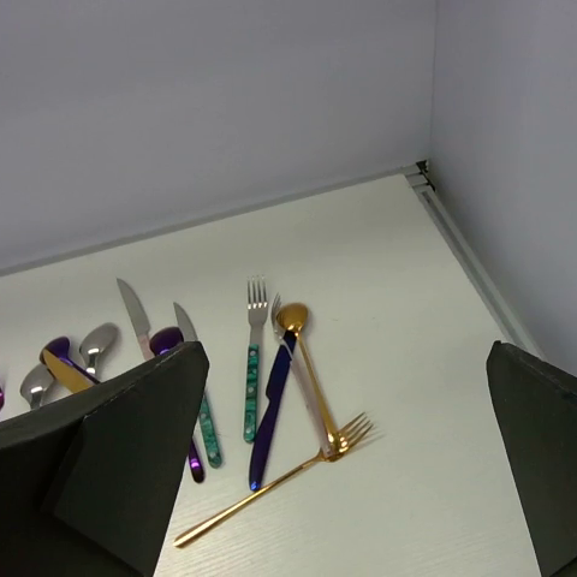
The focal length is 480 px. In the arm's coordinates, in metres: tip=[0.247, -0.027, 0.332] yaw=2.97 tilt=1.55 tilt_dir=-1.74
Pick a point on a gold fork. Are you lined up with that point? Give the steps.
Gold fork: pixel (356, 429)
Spot straight below the gripper: (379, 558)
Offset right in the picture ≈ -0.019 m
Offset up in the picture ≈ 0.117 m
Picture right, in the arm's axes = (cos(yaw), sin(yaw)) = (cos(2.97), sin(2.97)) = (-0.985, 0.171)
Picture up, in the arm's axes = (-sin(yaw), cos(yaw)) = (-0.171, -0.985)
Move = offset right × picture right + offset up × picture up = -0.019 × (-0.985, 0.171) + 0.117 × (-0.171, -0.985) = (-0.001, -0.118) m
Goal = tip + move = (0.247, -0.027) + (-0.001, -0.118) = (0.246, -0.145) m
Length of the move = √((-0.001)² + (-0.118)²) = 0.118 m
Lined up (within 0.02 m)? 0.118 ≥ 0.02, so no
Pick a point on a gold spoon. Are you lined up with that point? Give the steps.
Gold spoon: pixel (292, 317)
Spot straight below the gripper: (379, 558)
Offset right in the picture ≈ -0.094 m
Offset up in the picture ≈ 0.257 m
Picture right, in the arm's axes = (cos(yaw), sin(yaw)) = (cos(2.97), sin(2.97)) = (-0.985, 0.171)
Picture up, in the arm's axes = (-sin(yaw), cos(yaw)) = (-0.171, -0.985)
Move = offset right × picture right + offset up × picture up = -0.094 × (-0.985, 0.171) + 0.257 × (-0.171, -0.985) = (0.049, -0.269) m
Goal = tip + move = (0.247, -0.027) + (0.049, -0.269) = (0.296, -0.296) m
Length of the move = √(0.049² + (-0.269)²) = 0.273 m
Lined up (within 0.02 m)? 0.273 ≥ 0.02, so no
